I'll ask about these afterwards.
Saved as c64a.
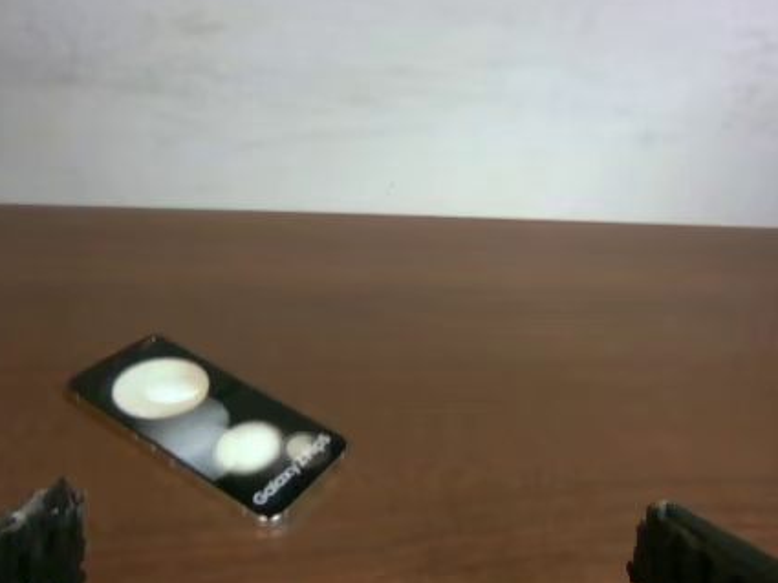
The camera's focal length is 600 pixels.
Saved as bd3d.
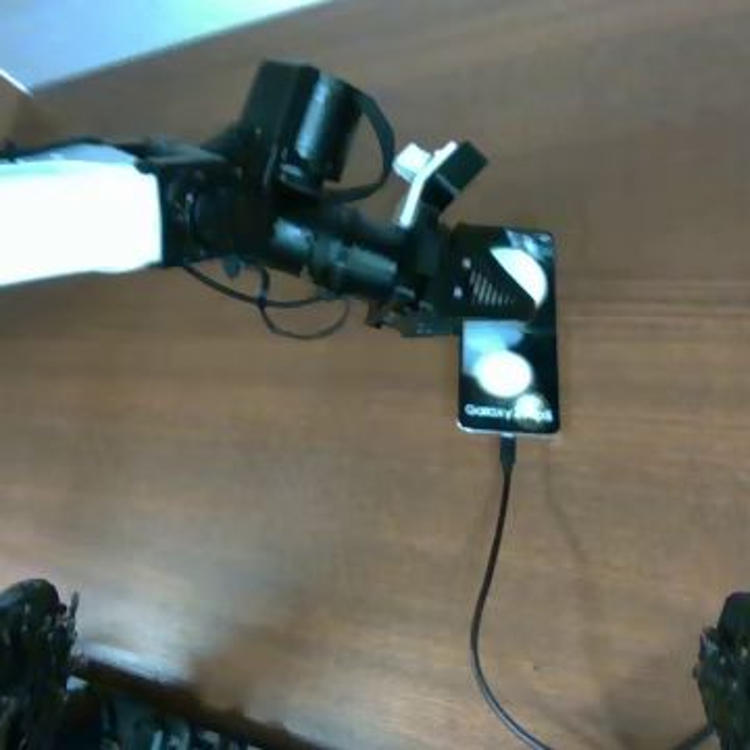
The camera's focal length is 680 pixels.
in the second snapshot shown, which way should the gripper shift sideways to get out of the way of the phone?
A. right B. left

B. left

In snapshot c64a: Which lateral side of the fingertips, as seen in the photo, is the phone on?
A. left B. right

A. left

